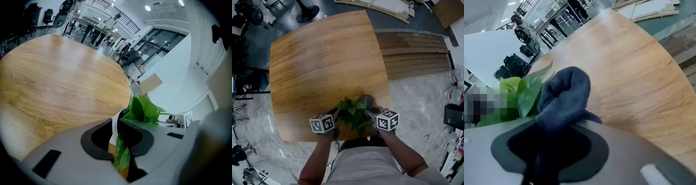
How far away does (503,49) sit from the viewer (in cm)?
275.5

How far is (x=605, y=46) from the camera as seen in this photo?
30.9 centimetres

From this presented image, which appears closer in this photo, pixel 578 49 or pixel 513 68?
pixel 578 49

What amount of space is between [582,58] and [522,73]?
122.20 inches

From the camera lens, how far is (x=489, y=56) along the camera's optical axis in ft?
7.014

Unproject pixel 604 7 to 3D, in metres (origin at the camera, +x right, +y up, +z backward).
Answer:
(0.942, 2.413, -1.918)

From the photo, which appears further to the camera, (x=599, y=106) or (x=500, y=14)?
(x=500, y=14)

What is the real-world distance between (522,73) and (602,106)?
3.276 meters

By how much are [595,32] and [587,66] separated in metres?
0.254

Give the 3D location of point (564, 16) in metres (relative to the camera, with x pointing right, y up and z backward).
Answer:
(-0.569, 4.089, -3.581)

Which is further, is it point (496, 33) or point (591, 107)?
point (496, 33)

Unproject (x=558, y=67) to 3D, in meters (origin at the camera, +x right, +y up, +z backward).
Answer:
(-0.112, 0.136, -0.460)

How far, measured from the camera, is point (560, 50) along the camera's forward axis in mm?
613

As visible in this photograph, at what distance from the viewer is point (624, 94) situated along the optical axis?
18.9 cm

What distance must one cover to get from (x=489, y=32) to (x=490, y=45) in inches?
35.46

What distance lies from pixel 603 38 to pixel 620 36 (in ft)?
0.266

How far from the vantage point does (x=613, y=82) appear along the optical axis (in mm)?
219

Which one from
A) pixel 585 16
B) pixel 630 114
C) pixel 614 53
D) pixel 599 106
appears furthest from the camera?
pixel 585 16

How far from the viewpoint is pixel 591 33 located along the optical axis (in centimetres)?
44.4

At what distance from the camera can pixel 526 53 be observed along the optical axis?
12.733ft

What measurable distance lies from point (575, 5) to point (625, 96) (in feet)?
9.840

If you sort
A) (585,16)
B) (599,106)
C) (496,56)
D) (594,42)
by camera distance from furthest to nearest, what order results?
1. (496,56)
2. (585,16)
3. (594,42)
4. (599,106)

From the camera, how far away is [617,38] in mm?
289
